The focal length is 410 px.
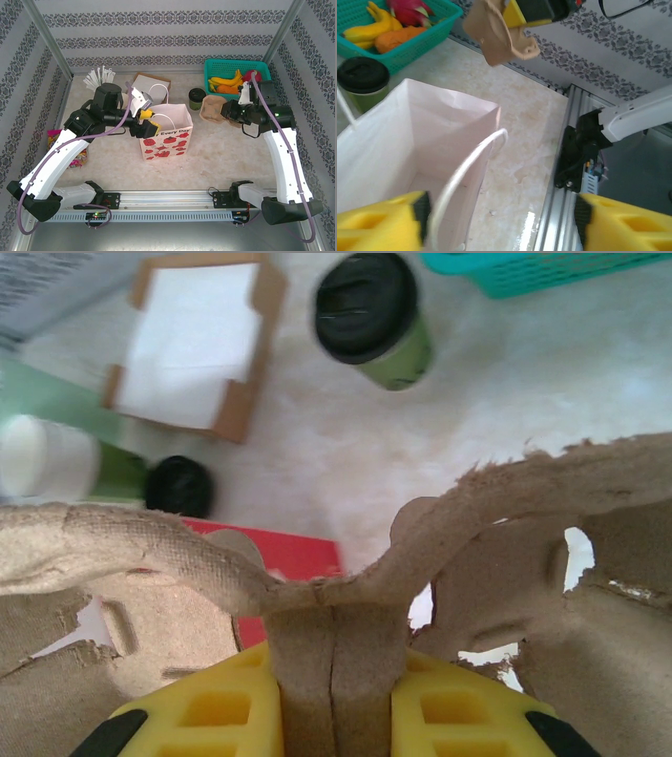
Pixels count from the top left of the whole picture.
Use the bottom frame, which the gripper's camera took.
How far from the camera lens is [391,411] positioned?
41.3 cm

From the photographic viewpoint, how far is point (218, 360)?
1.564 ft

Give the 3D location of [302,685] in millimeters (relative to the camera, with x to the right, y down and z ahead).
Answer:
(-6, 30, 71)

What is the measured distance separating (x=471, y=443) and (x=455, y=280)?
6.52 inches

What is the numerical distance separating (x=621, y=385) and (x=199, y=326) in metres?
0.448

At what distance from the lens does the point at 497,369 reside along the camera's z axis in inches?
14.62

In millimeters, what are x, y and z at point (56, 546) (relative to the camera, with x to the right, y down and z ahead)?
(-47, 6, 68)

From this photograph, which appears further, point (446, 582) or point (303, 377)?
point (303, 377)

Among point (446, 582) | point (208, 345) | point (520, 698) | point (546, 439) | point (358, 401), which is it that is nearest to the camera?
point (520, 698)

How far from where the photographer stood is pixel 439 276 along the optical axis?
407 mm

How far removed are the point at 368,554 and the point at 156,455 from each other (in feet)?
1.113

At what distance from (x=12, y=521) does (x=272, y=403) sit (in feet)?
1.418

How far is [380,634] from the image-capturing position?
0.071 meters

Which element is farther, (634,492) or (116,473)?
(116,473)

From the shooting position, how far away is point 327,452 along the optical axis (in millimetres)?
440

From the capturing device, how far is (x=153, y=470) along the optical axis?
1.648ft

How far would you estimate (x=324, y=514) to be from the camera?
17.04 inches
